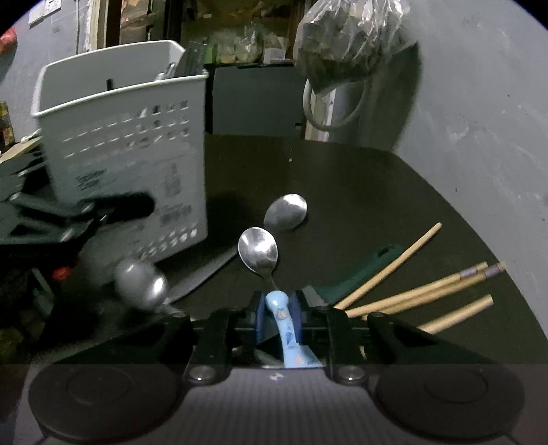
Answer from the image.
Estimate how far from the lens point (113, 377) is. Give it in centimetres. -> 4.7 cm
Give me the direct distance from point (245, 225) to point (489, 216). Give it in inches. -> 12.8 in
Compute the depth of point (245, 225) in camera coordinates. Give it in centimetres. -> 24.8 cm
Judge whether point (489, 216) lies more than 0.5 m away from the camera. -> no
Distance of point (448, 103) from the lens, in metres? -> 0.314 m
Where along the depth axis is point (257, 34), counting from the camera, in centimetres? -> 138.9 cm
